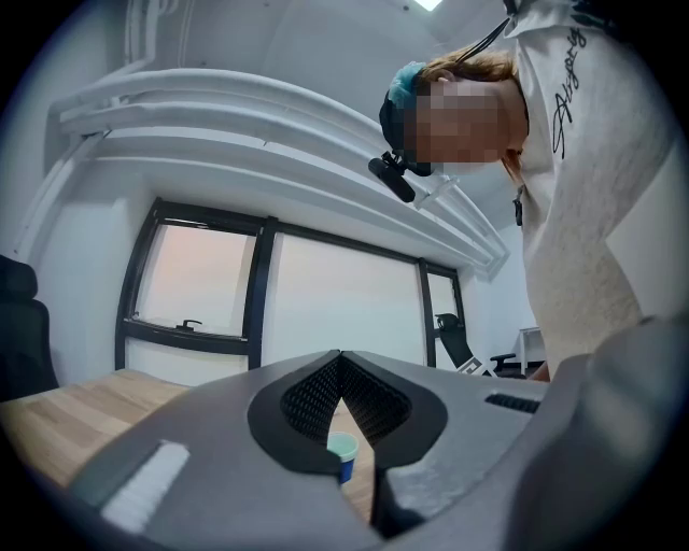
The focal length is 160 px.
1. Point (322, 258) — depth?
About 1.323 m
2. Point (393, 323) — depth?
About 1.477 m
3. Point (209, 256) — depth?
About 0.918 m
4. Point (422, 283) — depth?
About 1.786 m
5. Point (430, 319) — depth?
About 1.666 m
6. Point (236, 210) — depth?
About 1.021 m
